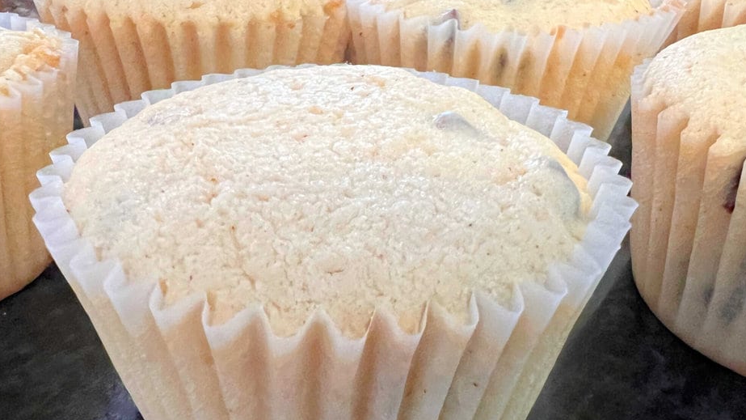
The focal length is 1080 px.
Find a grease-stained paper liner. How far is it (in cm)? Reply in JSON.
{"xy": [333, 377], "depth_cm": 12.4}
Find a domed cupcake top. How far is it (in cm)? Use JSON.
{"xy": [328, 198], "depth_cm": 13.2}
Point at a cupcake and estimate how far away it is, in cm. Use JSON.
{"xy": [333, 273], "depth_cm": 12.5}
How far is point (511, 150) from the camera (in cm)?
14.6
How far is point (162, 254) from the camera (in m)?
0.128
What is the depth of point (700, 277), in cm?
16.8
